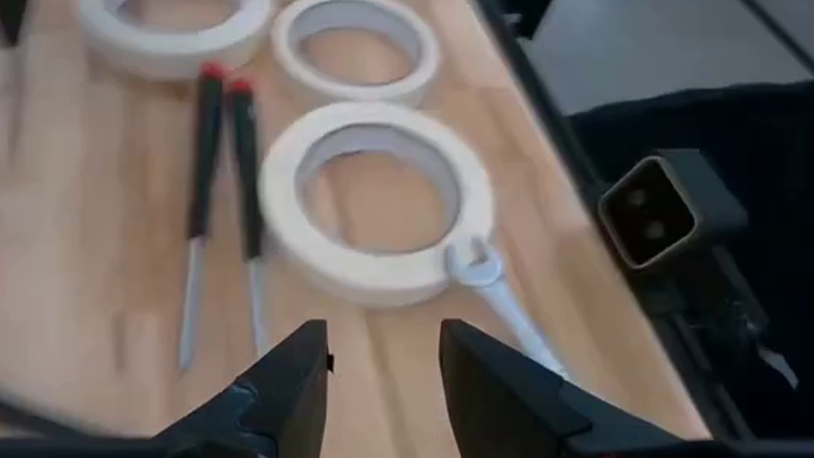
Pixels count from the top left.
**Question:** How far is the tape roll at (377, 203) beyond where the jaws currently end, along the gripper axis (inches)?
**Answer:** 5.8 in or so.

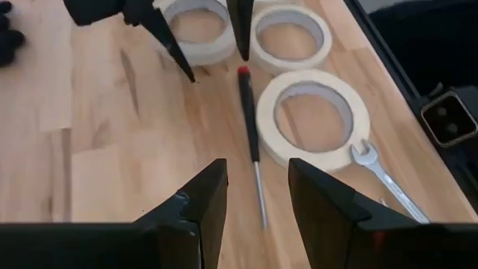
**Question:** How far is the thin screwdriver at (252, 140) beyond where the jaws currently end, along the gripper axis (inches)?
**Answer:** 5.8 in or so.

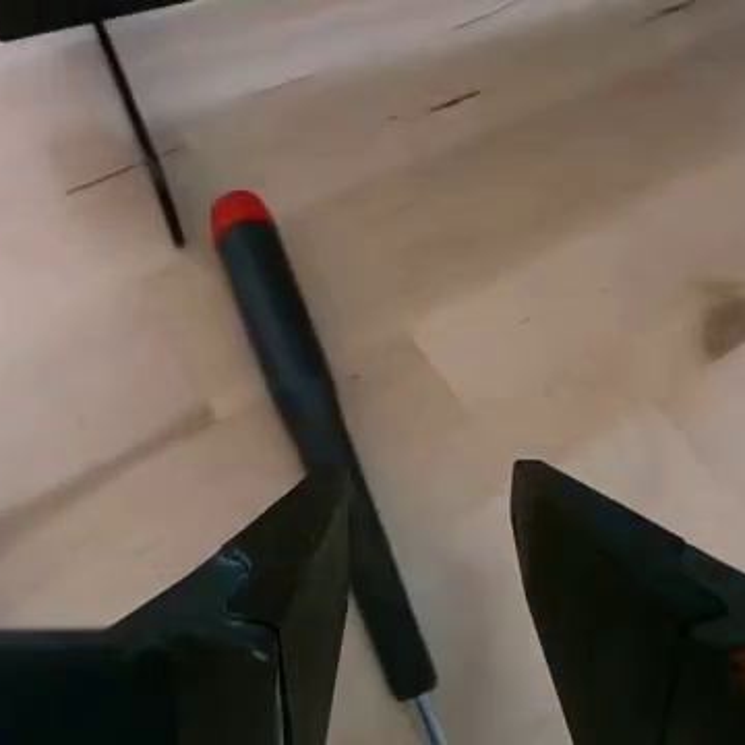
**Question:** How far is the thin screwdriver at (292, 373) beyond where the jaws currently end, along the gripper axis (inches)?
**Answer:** 1.1 in or so.

